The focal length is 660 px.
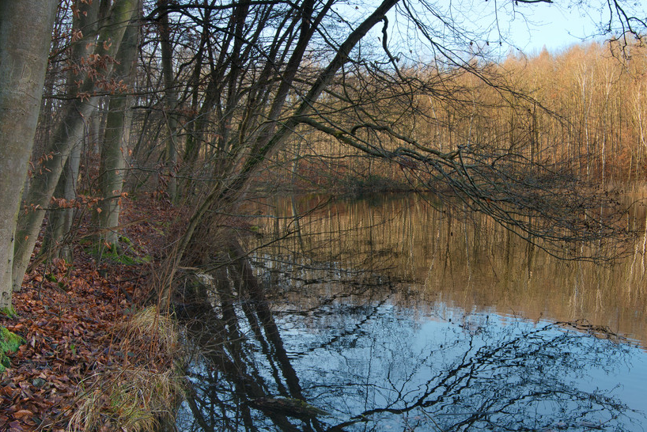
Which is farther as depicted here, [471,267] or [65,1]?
[471,267]

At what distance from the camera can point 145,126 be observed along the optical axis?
9.23 meters

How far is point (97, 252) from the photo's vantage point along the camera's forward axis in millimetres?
9999

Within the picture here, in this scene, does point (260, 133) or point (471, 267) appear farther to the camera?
point (471, 267)

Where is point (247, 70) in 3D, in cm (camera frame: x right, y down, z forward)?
(-87, -175, 841)

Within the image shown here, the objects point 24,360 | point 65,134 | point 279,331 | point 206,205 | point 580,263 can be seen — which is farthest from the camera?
point 580,263

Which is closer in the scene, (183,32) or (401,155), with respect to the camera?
(401,155)

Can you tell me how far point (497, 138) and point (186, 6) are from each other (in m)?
3.96

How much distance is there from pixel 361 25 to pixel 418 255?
9.20 meters

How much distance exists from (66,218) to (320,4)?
4.56 metres

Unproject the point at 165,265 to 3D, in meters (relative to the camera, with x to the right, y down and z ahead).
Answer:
(-1.68, 0.56, 7.50)

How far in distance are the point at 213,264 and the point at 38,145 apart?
3.58 m

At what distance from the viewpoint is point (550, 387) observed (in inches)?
242

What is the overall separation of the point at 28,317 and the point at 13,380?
1.47m

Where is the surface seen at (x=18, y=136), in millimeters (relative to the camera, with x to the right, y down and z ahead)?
(-1856, -478, 4452)

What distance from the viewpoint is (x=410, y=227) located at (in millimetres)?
23294

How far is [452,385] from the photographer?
6.36m

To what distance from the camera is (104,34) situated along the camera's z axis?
23.5ft

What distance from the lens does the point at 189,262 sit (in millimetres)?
8564

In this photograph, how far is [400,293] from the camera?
11427 millimetres

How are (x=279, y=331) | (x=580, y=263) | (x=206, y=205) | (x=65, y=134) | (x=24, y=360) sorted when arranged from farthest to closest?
(x=580, y=263) → (x=279, y=331) → (x=206, y=205) → (x=65, y=134) → (x=24, y=360)

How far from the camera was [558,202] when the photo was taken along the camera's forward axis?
649cm

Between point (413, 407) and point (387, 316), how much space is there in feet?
12.5
